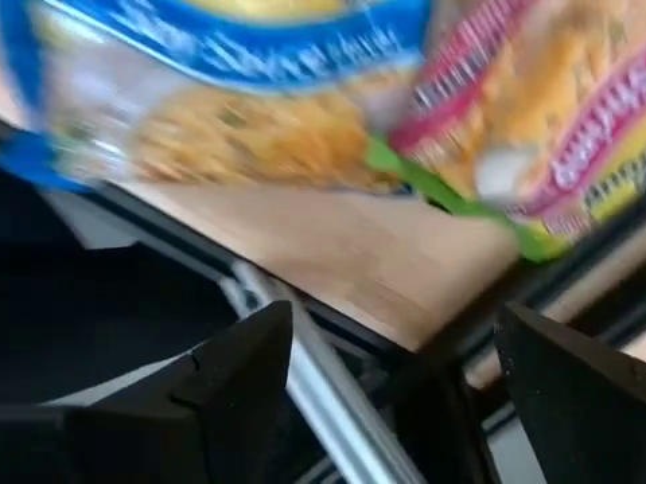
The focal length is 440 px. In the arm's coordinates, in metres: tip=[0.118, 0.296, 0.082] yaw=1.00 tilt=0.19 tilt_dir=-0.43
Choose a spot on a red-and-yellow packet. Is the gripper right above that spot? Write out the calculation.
Red-and-yellow packet: at (584, 121)
Where the gripper would land: (376, 199)
Error right in the image ~ 0.065 m
Error up in the image ~ 0.034 m
Image right, in the arm's axes = (cos(yaw), sin(yaw)) = (cos(1.00), sin(1.00)) = (0.540, 0.841)
Image up, in the arm's axes = (-sin(yaw), cos(yaw)) = (-0.841, 0.540)
Move = error right * image right + error up * image up = 0.065 * (0.540, 0.841) + 0.034 * (-0.841, 0.540) = (0.007, 0.073) m
Goal = tip + move = (0.118, 0.296) + (0.007, 0.073) = (0.125, 0.369) m
Length of the move = sqrt(0.007**2 + 0.073**2) = 0.073 m
Lined up (within 0.02 m)? 0.073 >= 0.02, so no
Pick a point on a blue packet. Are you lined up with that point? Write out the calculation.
Blue packet: at (193, 81)
Where the gripper would land: (376, 199)
Error right in the image ~ -0.055 m
Error up in the image ~ 0.048 m
Image right, in the arm's axes = (cos(yaw), sin(yaw)) = (cos(1.00), sin(1.00)) = (0.540, 0.841)
Image up, in the arm's axes = (-sin(yaw), cos(yaw)) = (-0.841, 0.540)
Move = error right * image right + error up * image up = -0.055 * (0.540, 0.841) + 0.048 * (-0.841, 0.540) = (-0.070, -0.020) m
Goal = tip + move = (0.118, 0.296) + (-0.070, -0.020) = (0.048, 0.276) m
Length of the move = sqrt((-0.070)**2 + (-0.020)**2) = 0.073 m
Lined up (within 0.02 m)? 0.073 >= 0.02, so no
